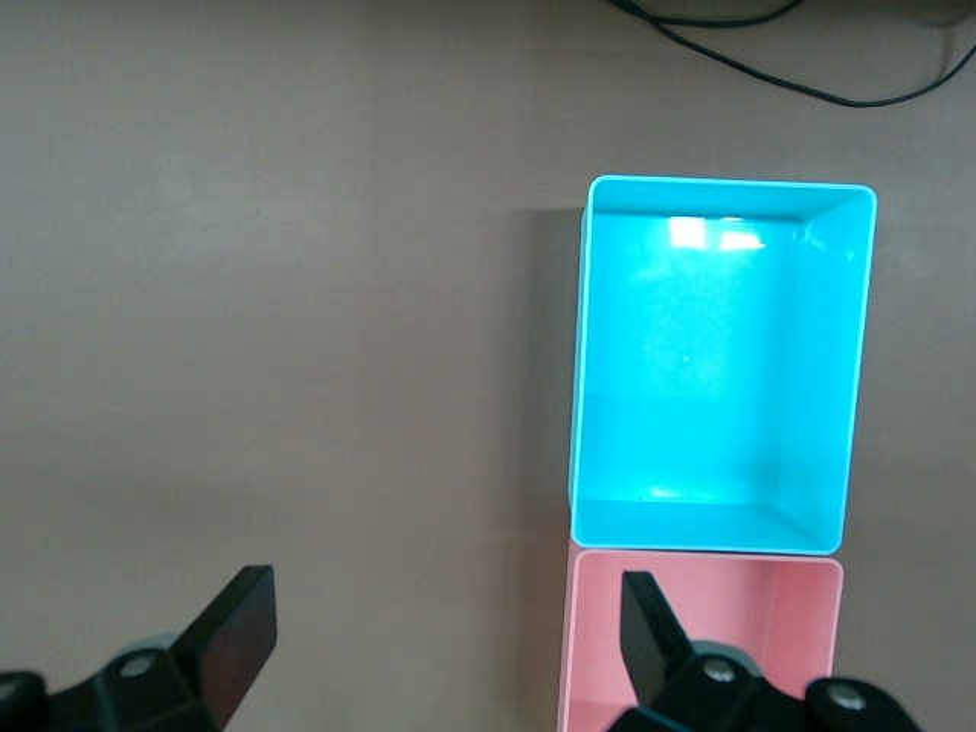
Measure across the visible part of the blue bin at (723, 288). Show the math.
Actual span ≈ 32.4 cm
Edges: (713, 549), (731, 181)
Apparent span = √((731 - 713)² + (549 - 181)²) = 368 px
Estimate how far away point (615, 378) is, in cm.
60.4
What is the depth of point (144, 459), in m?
0.61
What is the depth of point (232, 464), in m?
0.61
